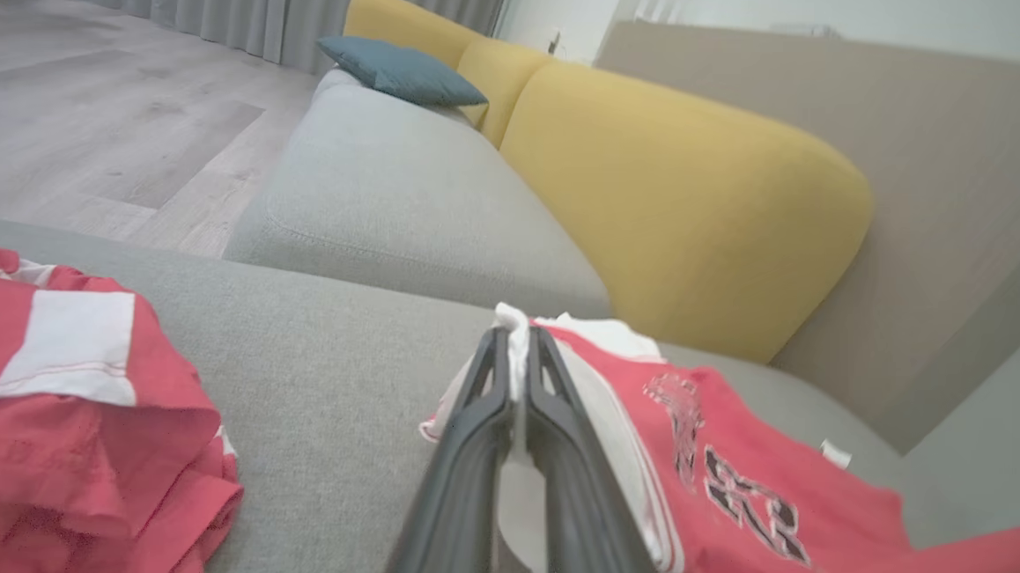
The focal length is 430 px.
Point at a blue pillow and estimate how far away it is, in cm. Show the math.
Location: (399, 71)
Edges: (317, 42), (486, 101)
Span in the image = sqrt((486 - 317)**2 + (101 - 42)**2) = 179 px
Physical span ~ 64.9 cm
Distance = focal length * physical span / span in the image = 430 * 64.9 / 179 = 155.9 cm
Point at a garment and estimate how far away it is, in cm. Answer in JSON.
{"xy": [98, 489], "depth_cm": 13.2}
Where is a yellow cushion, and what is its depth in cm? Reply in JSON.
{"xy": [709, 206], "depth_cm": 63.4}
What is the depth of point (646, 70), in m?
1.392
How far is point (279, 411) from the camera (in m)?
0.236
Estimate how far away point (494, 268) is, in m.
0.614
